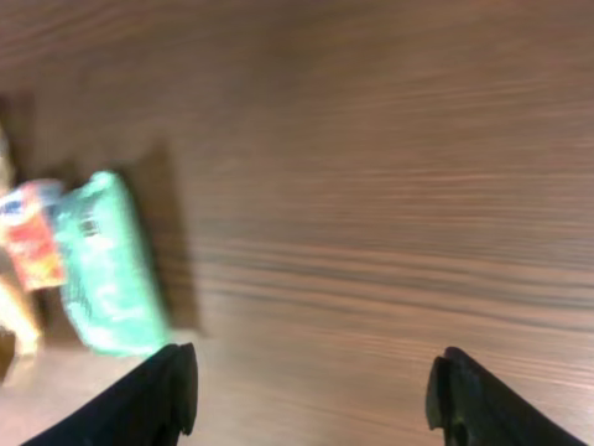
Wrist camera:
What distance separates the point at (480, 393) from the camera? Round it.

Approx. 7cm

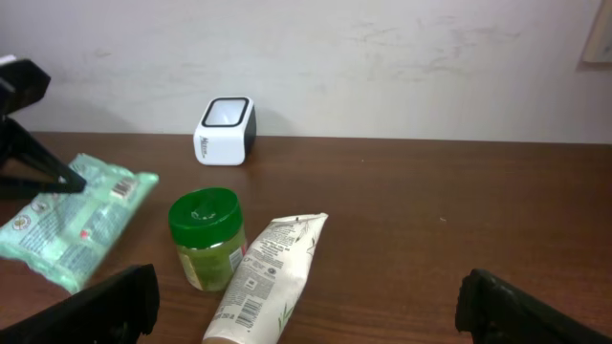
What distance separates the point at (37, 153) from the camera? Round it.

Approx. 27cm

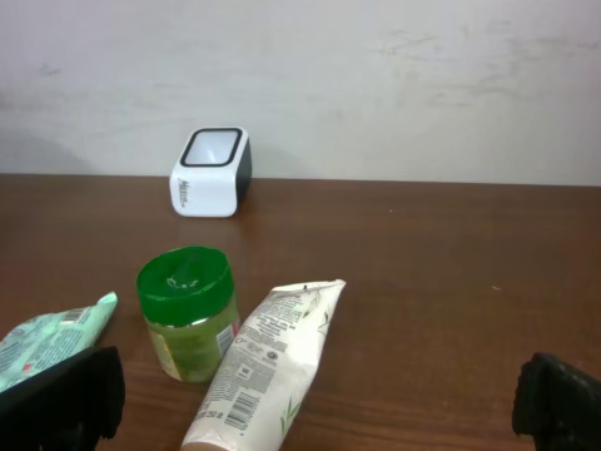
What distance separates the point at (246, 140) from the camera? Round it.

Approx. 58cm

